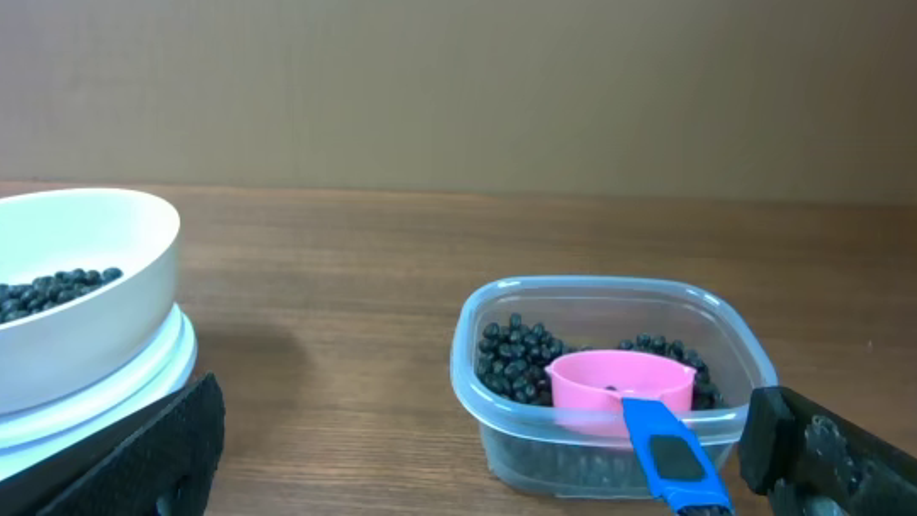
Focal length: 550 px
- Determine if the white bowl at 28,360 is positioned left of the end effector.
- yes
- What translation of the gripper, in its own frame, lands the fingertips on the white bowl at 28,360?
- 0.216 meters to the left / 0.098 meters down / 0.128 meters forward
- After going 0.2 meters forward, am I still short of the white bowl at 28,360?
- no
